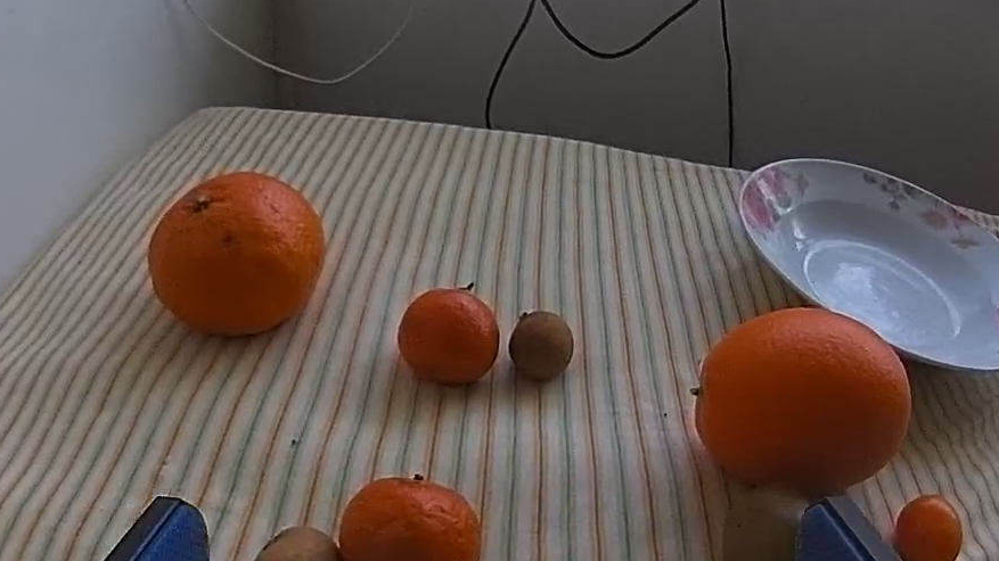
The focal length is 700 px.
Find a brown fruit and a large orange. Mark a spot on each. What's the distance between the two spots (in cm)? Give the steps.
Brown fruit: at (539, 346), depth: about 26.5 cm
Large orange: at (804, 397), depth: about 20.2 cm
Difference in the image plane: about 8.1 cm
Depth difference = 26.5 - 20.2 = 6.3 cm
Distance = sqrt(difference in the image plane^2 + depth difference^2) = sqrt(8.1^2 + 6.3^2) = 10.3 cm
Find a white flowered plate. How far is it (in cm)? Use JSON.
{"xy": [874, 248], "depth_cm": 36.0}
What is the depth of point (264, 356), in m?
0.266
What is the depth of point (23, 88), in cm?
27.6
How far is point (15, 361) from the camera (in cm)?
24.3
